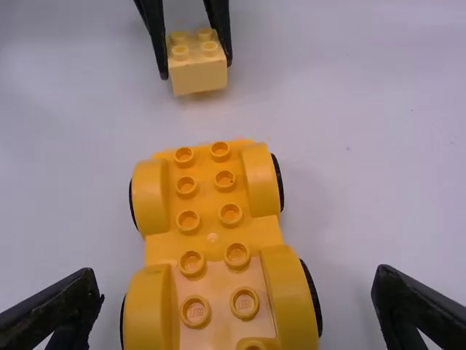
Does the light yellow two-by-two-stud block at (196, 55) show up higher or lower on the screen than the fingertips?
Higher.
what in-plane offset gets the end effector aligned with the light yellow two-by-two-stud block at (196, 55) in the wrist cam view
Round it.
0.02 m left, 0.07 m up.
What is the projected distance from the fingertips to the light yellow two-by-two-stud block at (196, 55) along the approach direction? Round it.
0.10 m.
